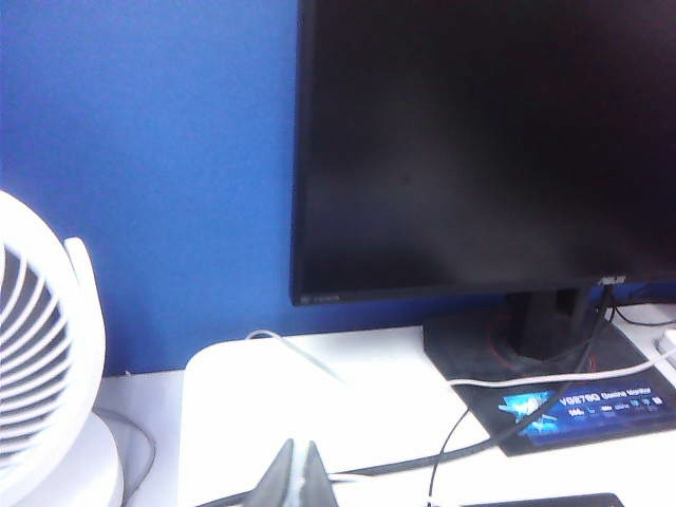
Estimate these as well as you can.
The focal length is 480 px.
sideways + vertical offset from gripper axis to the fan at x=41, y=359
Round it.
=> 17 cm to the left, then 11 cm down
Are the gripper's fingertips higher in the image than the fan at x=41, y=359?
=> no
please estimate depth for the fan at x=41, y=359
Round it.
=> 29 cm
